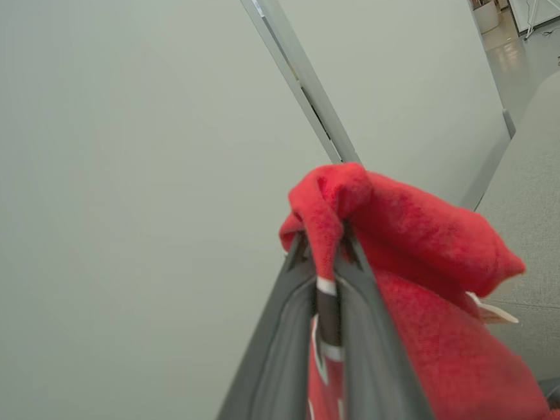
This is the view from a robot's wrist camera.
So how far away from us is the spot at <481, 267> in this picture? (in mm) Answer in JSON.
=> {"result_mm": 96}
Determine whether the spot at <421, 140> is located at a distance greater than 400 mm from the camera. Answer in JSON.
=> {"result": true}
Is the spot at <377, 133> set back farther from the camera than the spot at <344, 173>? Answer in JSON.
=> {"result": true}
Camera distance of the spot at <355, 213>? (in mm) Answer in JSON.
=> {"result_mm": 99}
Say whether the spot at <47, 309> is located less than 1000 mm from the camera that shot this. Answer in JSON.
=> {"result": true}
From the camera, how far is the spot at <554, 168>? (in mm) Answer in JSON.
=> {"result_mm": 540}
